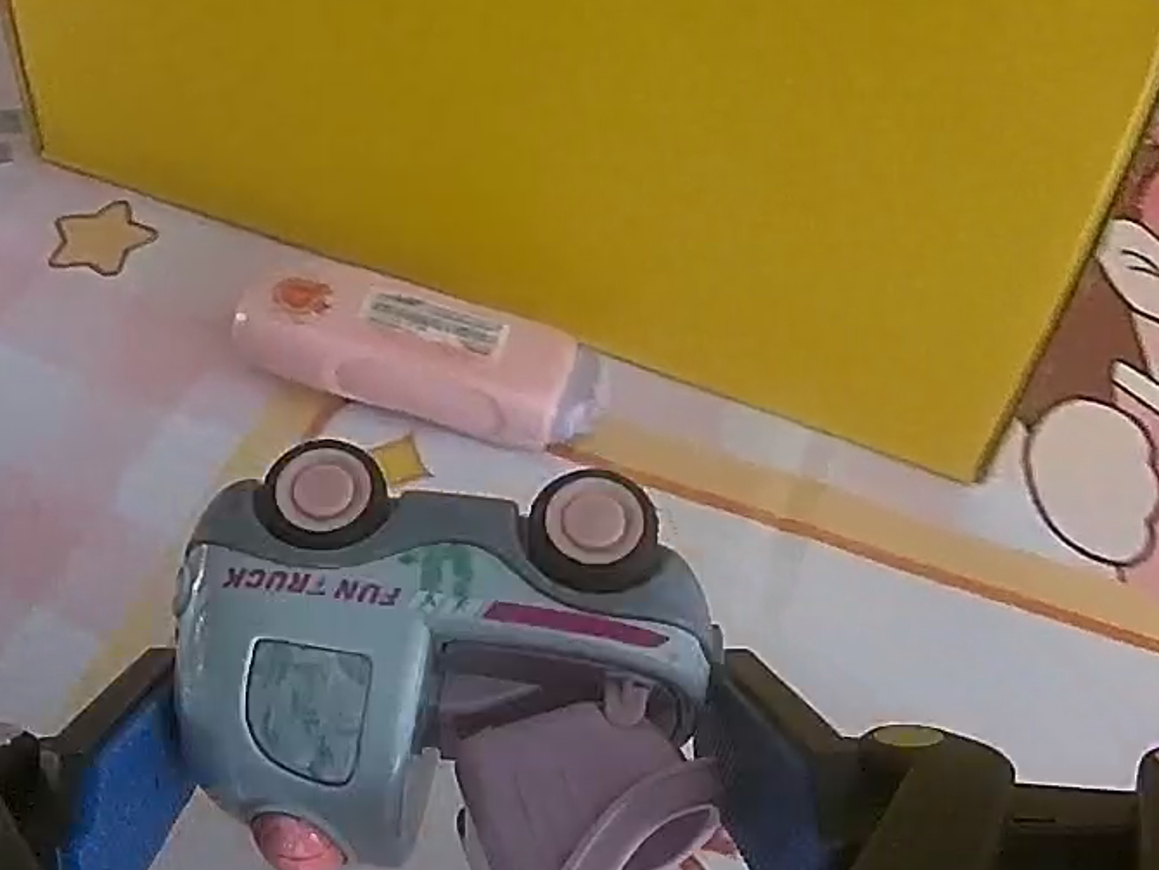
> If the picture were flipped upside down, would the blue-grey toy truck be above the pink pack?
[a] yes [b] no
[a] yes
> If the photo is rotated 90 degrees clockwise, which ends up farther left: the pink pack or the blue-grey toy truck?
[a] the blue-grey toy truck [b] the pink pack
[a] the blue-grey toy truck
